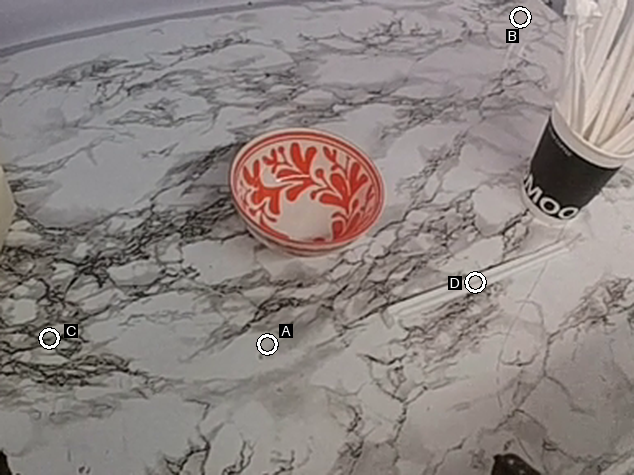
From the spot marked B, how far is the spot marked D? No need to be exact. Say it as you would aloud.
twenty inches

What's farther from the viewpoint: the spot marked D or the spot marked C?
the spot marked D

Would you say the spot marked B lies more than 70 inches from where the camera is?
no

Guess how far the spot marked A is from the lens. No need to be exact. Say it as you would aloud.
fifteen inches

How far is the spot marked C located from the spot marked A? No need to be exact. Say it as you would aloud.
six inches

